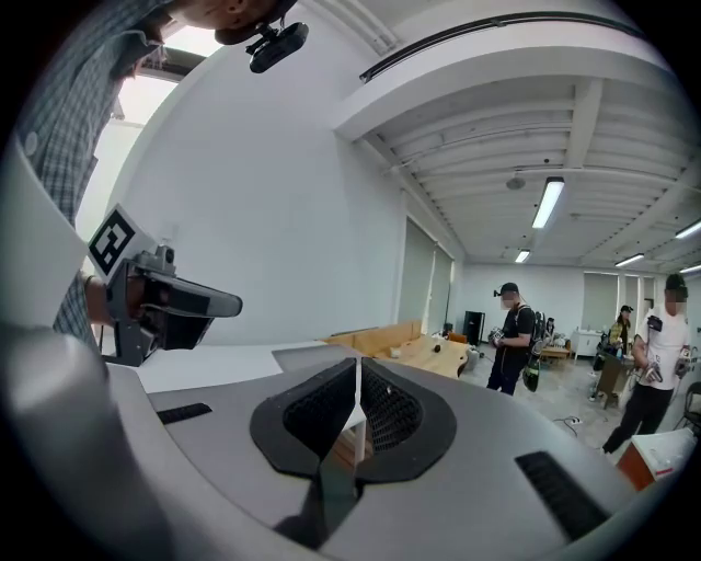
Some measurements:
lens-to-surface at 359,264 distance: 5 ft
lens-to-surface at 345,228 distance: 4 ft
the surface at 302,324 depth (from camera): 4 ft
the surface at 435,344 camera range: 7 ft
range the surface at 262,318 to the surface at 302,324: 1 ft
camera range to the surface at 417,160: 5 ft
